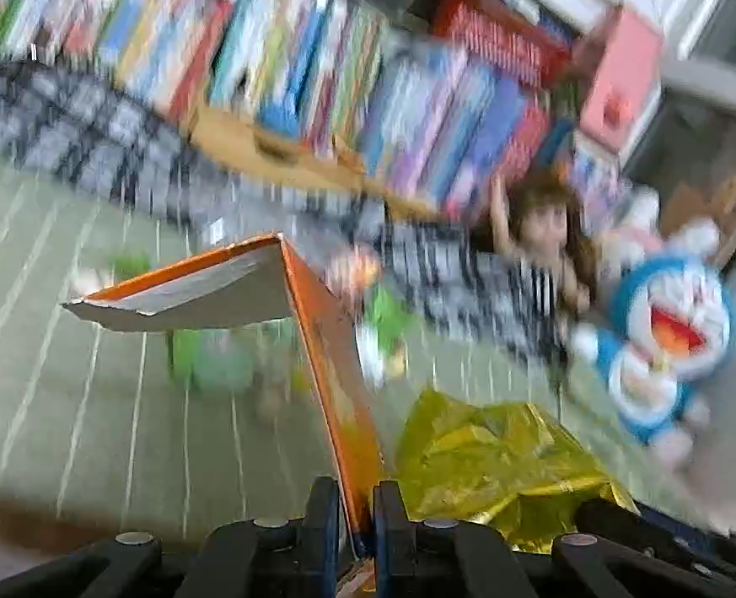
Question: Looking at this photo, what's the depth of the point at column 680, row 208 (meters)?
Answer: About 0.907 meters

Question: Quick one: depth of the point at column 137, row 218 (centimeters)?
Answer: About 53.5 centimeters

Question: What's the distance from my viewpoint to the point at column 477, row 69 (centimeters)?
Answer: About 87.0 centimeters

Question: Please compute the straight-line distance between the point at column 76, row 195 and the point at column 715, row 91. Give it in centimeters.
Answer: About 98.2 centimeters

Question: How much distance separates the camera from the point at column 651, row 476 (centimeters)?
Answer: About 60.8 centimeters

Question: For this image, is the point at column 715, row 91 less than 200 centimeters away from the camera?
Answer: Yes

